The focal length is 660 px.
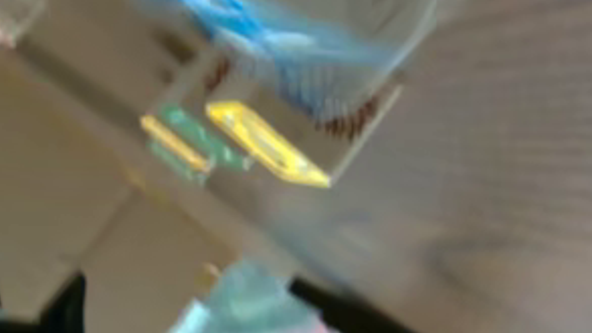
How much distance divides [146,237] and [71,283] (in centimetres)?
28.0

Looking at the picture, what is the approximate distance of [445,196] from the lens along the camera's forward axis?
0.690 feet

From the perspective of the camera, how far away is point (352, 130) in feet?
0.511

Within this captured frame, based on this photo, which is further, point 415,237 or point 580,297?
point 415,237

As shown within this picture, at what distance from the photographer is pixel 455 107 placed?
156 mm

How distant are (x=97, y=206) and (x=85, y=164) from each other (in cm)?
6.1

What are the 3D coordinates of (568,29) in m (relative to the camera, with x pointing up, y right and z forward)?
(0.021, 0.041, 0.110)

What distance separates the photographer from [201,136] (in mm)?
201

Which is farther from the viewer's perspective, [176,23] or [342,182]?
[342,182]

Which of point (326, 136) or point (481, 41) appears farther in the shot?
point (326, 136)

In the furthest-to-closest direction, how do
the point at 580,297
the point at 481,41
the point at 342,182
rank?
the point at 342,182 → the point at 580,297 → the point at 481,41

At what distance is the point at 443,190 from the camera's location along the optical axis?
0.677 ft

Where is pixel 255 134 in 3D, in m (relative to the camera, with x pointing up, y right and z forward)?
(0.008, -0.010, 0.158)

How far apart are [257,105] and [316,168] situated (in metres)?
0.020

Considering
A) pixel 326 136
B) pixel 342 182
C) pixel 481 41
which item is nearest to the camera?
pixel 481 41

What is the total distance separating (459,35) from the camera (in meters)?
0.129

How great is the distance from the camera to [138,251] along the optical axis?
2.919ft

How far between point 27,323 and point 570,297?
1.699 ft

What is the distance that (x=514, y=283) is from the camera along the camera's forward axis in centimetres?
24.5

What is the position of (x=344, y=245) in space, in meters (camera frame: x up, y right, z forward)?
(-0.045, 0.026, 0.387)

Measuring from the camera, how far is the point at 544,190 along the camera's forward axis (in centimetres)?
16.5

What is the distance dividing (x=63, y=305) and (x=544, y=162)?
543 millimetres

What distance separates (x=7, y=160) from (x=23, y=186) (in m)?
0.042
